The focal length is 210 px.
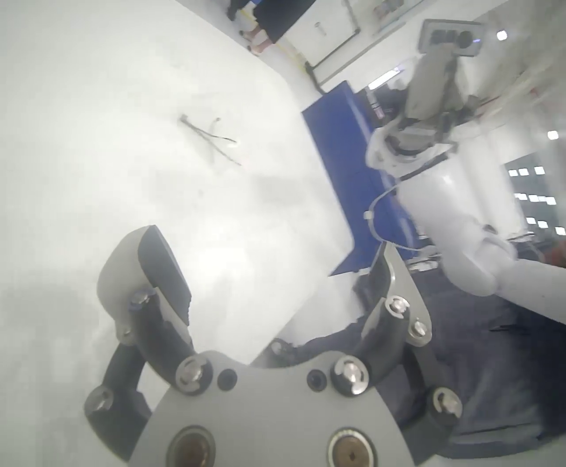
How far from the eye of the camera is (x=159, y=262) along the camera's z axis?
9.7 centimetres

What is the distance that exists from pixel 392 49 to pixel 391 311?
5099mm

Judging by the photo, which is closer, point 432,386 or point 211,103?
point 432,386

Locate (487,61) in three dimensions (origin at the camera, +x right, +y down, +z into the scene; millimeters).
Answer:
(4215, -3394, 3637)

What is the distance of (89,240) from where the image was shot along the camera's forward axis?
0.536 ft

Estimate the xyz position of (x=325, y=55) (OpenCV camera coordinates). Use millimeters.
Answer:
(973, -3410, 3884)

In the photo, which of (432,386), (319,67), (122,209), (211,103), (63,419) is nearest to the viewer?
(432,386)

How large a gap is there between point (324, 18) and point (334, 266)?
445.3 cm

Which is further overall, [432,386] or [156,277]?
[156,277]

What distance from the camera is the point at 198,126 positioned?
30.0cm

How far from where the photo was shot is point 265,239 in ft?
1.099

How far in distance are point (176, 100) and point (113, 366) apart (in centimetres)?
32.1

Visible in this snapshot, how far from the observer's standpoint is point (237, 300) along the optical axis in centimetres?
25.4

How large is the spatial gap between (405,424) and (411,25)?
5248 mm

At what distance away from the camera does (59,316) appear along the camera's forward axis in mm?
135

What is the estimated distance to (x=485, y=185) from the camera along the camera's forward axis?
14.558ft

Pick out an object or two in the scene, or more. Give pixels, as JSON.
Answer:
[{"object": "zip ties", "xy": [207, 136]}]

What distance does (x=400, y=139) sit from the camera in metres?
0.260
